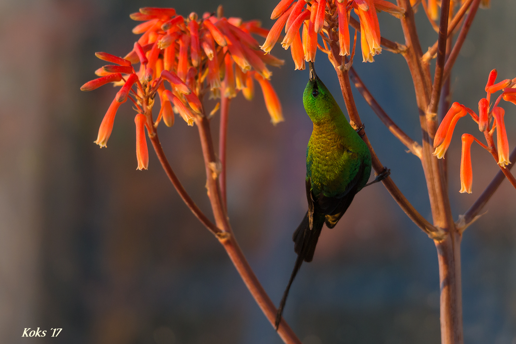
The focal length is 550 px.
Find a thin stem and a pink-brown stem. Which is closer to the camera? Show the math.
Thin stem: at (374, 157), depth ≈ 37.2 cm
Pink-brown stem: at (223, 146), depth ≈ 47.4 cm
Comparison: 37.2 < 47.4
Answer: thin stem
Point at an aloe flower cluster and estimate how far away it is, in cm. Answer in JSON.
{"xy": [184, 71], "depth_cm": 41.1}
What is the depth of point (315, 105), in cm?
37.9
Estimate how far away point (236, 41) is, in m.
0.431
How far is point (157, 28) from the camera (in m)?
0.435
